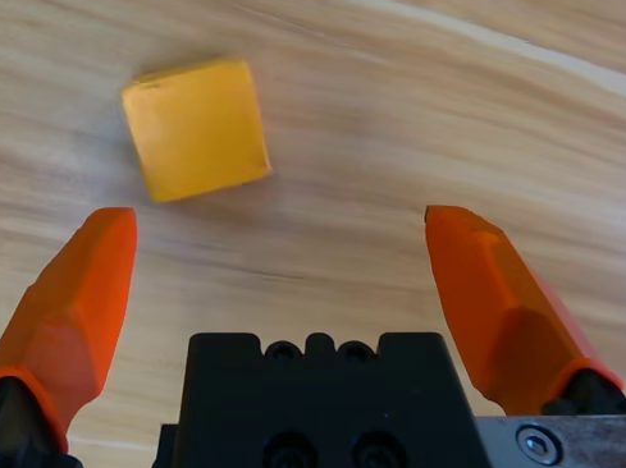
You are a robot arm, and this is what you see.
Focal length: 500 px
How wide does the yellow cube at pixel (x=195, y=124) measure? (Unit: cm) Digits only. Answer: 4.0
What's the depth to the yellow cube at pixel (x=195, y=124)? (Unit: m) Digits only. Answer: 0.158
